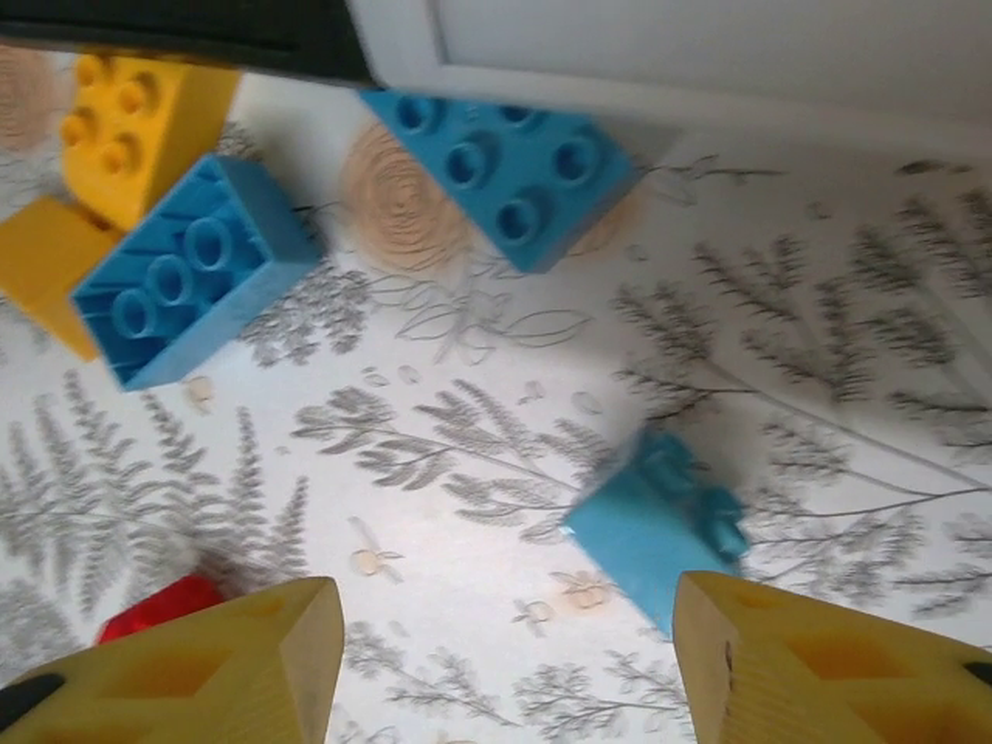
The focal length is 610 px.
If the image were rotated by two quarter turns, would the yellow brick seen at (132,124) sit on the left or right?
Right
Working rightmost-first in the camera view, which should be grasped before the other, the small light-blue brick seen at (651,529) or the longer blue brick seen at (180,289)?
The small light-blue brick
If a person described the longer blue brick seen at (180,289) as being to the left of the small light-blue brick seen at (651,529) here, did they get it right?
Yes
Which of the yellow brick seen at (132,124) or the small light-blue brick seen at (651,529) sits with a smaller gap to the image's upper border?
The yellow brick
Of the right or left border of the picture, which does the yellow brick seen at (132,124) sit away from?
Right
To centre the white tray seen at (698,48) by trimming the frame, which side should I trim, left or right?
Left
